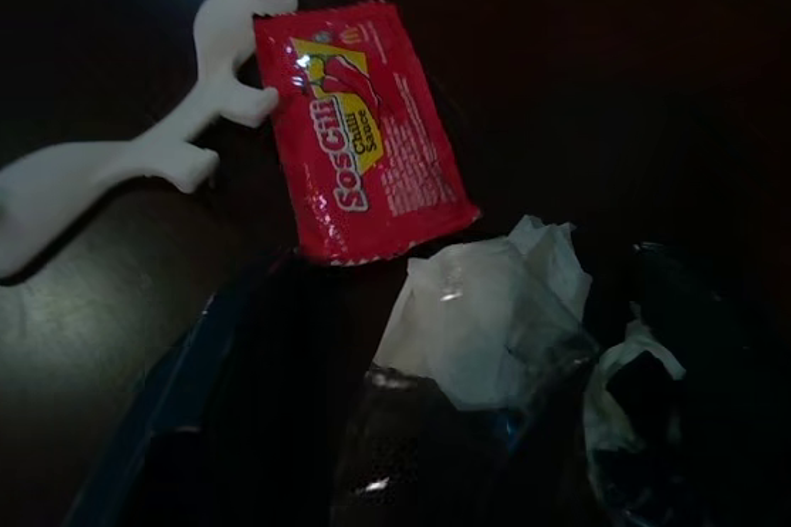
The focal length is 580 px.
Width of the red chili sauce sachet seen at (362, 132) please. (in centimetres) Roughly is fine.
3 centimetres
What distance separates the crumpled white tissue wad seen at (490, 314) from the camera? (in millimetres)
93 millimetres
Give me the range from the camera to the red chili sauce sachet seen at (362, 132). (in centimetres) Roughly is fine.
12 centimetres
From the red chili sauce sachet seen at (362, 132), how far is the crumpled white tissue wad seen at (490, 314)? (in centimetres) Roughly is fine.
4 centimetres
